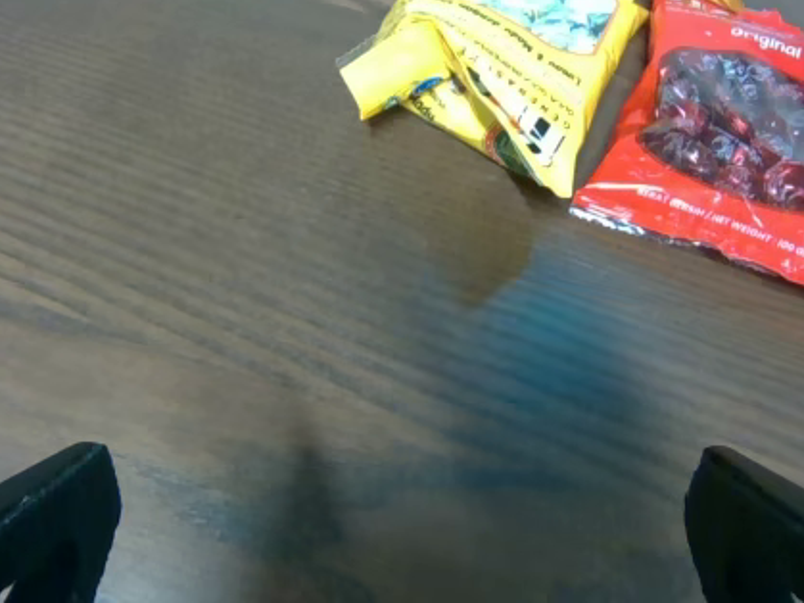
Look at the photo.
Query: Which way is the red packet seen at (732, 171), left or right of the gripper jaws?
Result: That's right.
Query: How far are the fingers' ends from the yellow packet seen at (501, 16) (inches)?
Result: 7.5 inches away.
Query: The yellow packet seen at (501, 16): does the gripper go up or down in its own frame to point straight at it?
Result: It's up.
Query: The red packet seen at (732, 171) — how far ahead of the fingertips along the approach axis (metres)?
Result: Around 0.148 metres forward.
